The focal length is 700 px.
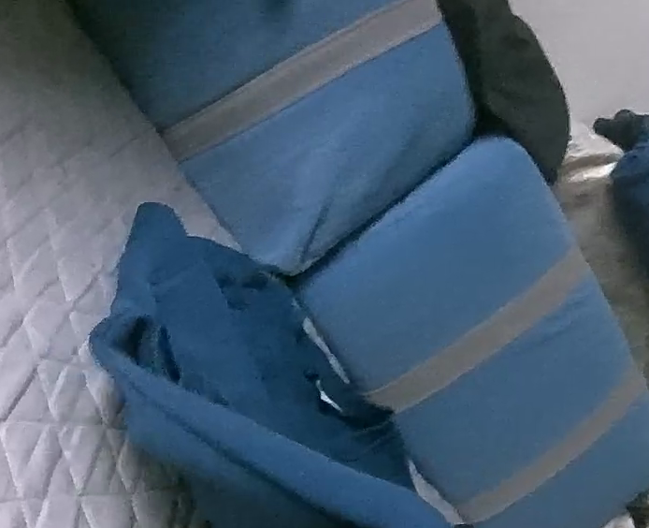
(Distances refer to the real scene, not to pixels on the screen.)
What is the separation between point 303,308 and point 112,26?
35.8 centimetres

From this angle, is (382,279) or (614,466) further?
(614,466)

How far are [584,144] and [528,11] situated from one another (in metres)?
0.246

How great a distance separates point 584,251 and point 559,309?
149 mm

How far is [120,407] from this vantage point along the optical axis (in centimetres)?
40.1

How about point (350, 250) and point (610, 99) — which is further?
point (610, 99)

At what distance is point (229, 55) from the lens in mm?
624

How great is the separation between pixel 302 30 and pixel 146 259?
0.282 metres

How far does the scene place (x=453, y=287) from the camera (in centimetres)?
75.7

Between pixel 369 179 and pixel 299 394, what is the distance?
0.760 feet

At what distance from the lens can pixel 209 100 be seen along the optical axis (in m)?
0.639

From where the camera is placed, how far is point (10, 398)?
328mm

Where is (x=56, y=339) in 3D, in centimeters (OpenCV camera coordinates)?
(-15.9, 3.8, 38.6)

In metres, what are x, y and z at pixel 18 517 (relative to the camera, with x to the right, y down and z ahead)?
(-0.147, 0.109, 0.286)

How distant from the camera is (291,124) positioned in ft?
2.164

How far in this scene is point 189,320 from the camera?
0.482 meters

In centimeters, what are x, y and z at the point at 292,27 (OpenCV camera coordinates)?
(-3.6, -22.3, 62.9)

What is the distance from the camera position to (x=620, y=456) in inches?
33.70

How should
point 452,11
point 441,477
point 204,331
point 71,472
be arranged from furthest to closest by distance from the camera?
point 441,477, point 452,11, point 204,331, point 71,472

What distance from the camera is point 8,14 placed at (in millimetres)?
503

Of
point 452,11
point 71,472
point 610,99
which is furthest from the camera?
point 610,99

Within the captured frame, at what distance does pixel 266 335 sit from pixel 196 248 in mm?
103

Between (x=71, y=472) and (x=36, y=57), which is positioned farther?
(x=36, y=57)
